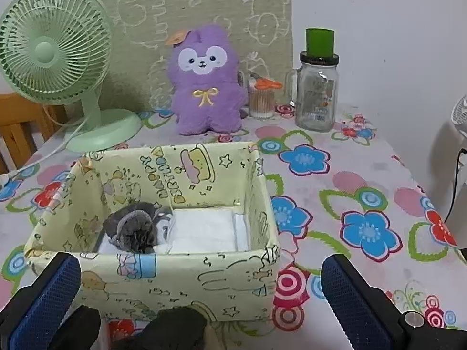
Please work out how wide the purple plush at (208, 96) is. (Unit: m) No need to be exact.
0.12 m
Please tell me the depth of the fabric storage box at (227, 286) as seen from the camera. (Unit: m) No need to be exact.
0.20 m
distance camera the purple plush at (208, 96)
(Unit: m) No need to be exact.
0.51 m
